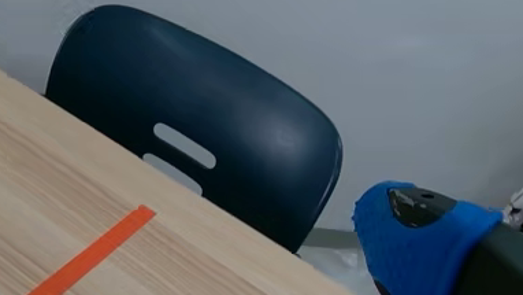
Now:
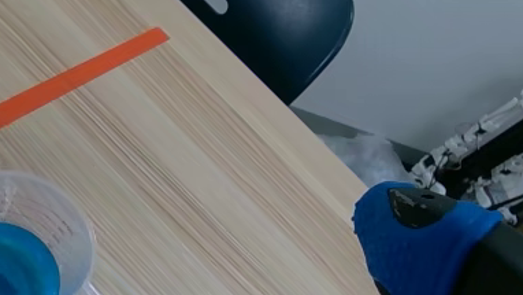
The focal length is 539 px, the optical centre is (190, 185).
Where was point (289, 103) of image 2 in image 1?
[297, 251]
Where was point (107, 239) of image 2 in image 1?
out of view
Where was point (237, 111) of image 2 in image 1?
[242, 276]
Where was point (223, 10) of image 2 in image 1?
[212, 164]
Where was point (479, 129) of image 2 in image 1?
[513, 209]
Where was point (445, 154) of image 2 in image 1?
hidden
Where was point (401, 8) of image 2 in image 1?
[396, 112]
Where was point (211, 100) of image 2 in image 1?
[211, 271]
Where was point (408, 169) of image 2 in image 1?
hidden
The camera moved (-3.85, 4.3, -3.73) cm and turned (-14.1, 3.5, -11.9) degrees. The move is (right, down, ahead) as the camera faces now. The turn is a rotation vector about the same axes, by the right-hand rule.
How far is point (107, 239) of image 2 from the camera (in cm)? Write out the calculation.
Match in image 1: out of view, so can't triangulate
Depth by eye ≈ 43.3 cm
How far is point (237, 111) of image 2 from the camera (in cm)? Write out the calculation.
Match in image 1: (242, 276)
Lens distortion: small
With the camera's turn undone = (242, 276) rotated by (14.1, -3.5, 11.9) degrees = (203, 148)
Parallax in y = 148 - 111 = 37 px
Pixels from centre = 148 - 185 = -37 px
Depth = (focal length · move down - pixels from centre · move ahead) / parallax = (539 · 4.3 - (-37) · (-3.73)) / 37 = (2317.7 - 138.01) / 37 = 2179.69 / 37 = 58.9 cm
